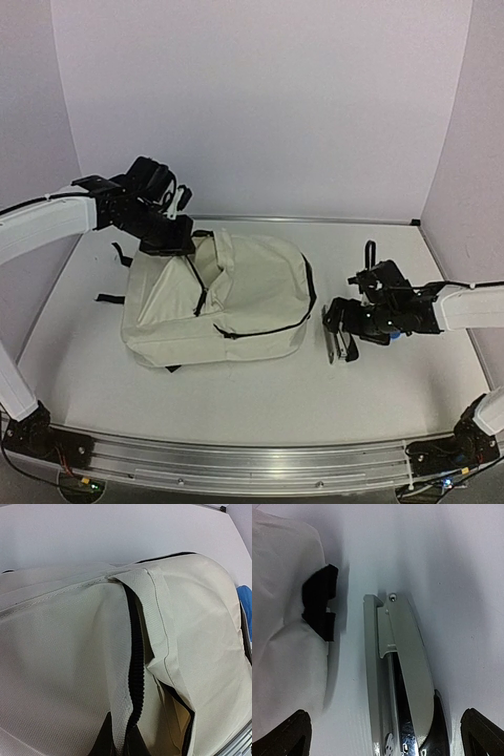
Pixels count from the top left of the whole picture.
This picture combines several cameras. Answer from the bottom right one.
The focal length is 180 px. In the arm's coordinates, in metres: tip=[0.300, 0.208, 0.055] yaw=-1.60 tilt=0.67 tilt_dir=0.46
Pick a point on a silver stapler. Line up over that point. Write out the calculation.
Silver stapler: pixel (402, 677)
Spot straight below the gripper: (407, 704)
Offset right in the picture ≈ -0.006 m
Offset up in the picture ≈ 0.020 m
Picture right, in the arm's axes = (cos(yaw), sin(yaw)) = (cos(-1.60), sin(-1.60)) = (-0.029, -1.000)
Picture up, in the arm's axes = (-sin(yaw), cos(yaw)) = (1.000, -0.029)
Move = offset right * picture right + offset up * picture up = -0.006 * (-0.029, -1.000) + 0.020 * (1.000, -0.029) = (0.020, 0.005) m
Target = tip + move = (0.300, 0.208) + (0.020, 0.005) = (0.320, 0.213) m
Distance to move = sqrt(0.020^2 + 0.005^2) = 0.021 m
Lined up already (within 0.02 m)? 0.021 >= 0.02, so no
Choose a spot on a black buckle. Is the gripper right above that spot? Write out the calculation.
Black buckle: pixel (321, 606)
Spot straight below the gripper: (407, 704)
Offset right in the picture ≈ -0.070 m
Offset up in the picture ≈ 0.078 m
Picture right, in the arm's axes = (cos(yaw), sin(yaw)) = (cos(-1.60), sin(-1.60)) = (-0.029, -1.000)
Picture up, in the arm's axes = (-sin(yaw), cos(yaw)) = (1.000, -0.029)
Move = offset right * picture right + offset up * picture up = -0.070 * (-0.029, -1.000) + 0.078 * (1.000, -0.029) = (0.080, 0.068) m
Target = tip + move = (0.300, 0.208) + (0.080, 0.068) = (0.380, 0.276) m
Distance to move = sqrt(0.080^2 + 0.068^2) = 0.105 m
Lined up (within 0.02 m)? 0.105 >= 0.02, so no
